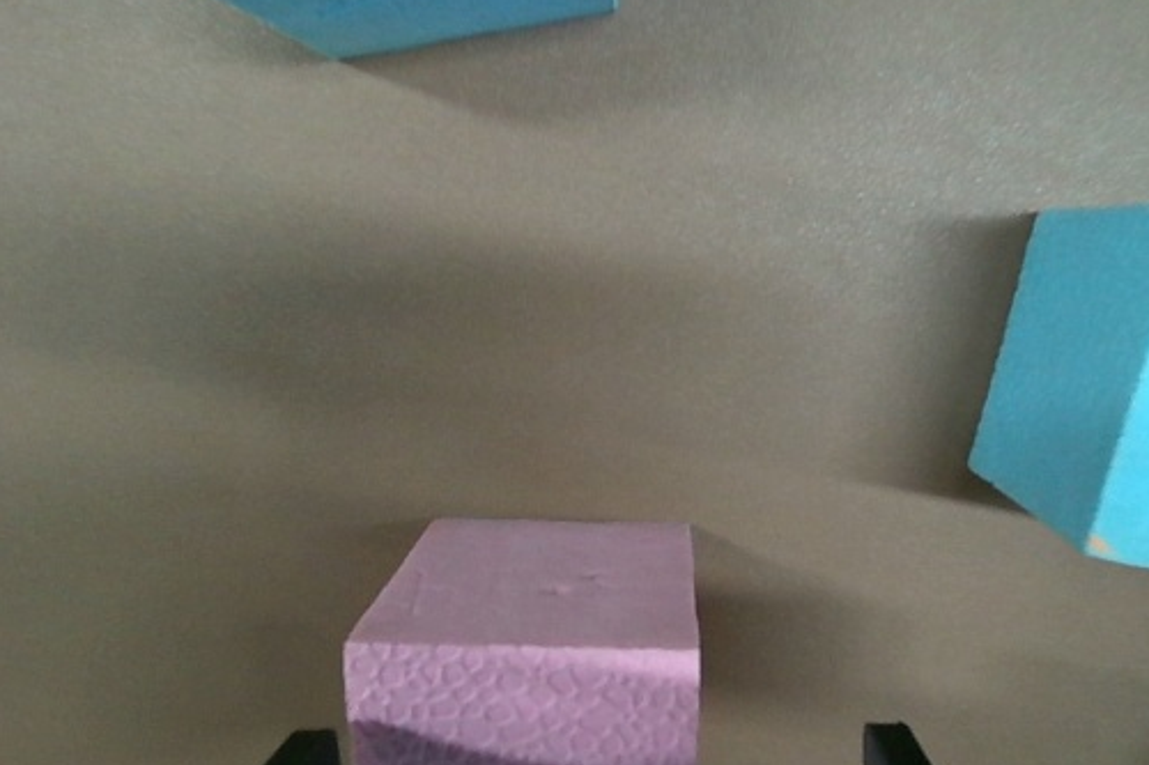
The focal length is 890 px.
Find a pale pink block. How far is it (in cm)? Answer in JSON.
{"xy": [525, 736], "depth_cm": 14.0}
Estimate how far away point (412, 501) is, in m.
0.202
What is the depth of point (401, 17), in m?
0.162
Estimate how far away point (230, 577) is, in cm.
20.6
